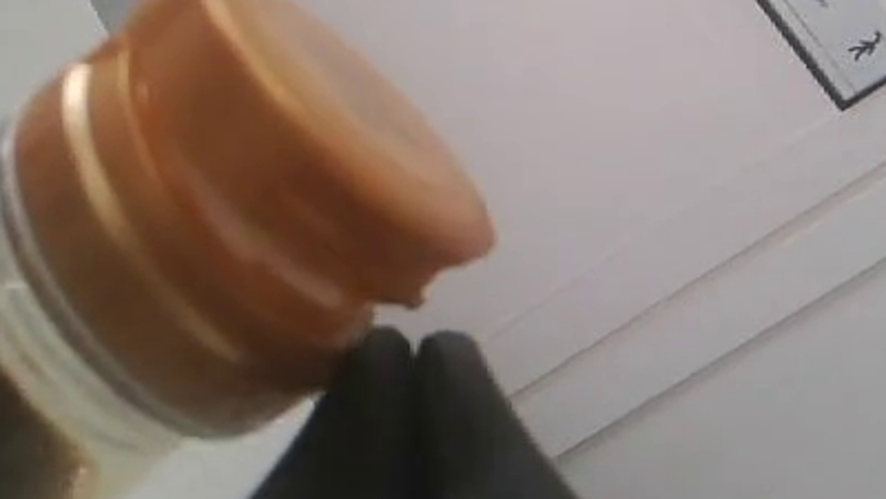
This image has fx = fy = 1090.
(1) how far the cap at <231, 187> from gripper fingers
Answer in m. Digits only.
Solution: 0.039
